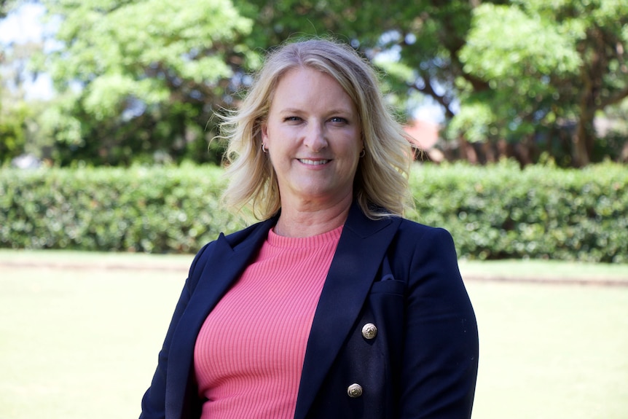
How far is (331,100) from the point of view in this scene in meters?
2.51

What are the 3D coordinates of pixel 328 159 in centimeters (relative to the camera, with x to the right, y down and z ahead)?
(5, -17, 259)

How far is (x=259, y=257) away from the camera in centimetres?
274

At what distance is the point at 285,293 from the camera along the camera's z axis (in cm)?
242

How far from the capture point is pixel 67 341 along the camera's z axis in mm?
7945

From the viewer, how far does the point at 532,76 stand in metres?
17.0

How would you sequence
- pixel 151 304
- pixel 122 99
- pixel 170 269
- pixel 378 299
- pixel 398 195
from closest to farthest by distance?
pixel 378 299
pixel 398 195
pixel 151 304
pixel 170 269
pixel 122 99

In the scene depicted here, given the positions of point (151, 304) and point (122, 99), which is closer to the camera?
point (151, 304)

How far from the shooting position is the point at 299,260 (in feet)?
8.48

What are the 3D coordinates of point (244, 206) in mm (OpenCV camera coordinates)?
(-292, -12, 3113)

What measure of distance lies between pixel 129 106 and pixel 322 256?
2264cm

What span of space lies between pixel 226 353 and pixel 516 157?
22.3 metres

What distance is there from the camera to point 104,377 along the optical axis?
256 inches

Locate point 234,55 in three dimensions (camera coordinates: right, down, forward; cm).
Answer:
(-221, -426, 2053)

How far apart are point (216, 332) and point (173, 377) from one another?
8.8 inches

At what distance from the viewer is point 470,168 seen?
1596cm

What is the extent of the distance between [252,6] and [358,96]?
17872mm

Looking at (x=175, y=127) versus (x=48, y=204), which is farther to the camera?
(x=175, y=127)

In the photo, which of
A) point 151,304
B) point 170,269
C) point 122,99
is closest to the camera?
point 151,304

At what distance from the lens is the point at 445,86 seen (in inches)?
953

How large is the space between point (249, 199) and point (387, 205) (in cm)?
66

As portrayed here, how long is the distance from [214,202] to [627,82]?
11.3 metres

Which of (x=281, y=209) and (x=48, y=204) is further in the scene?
(x=48, y=204)
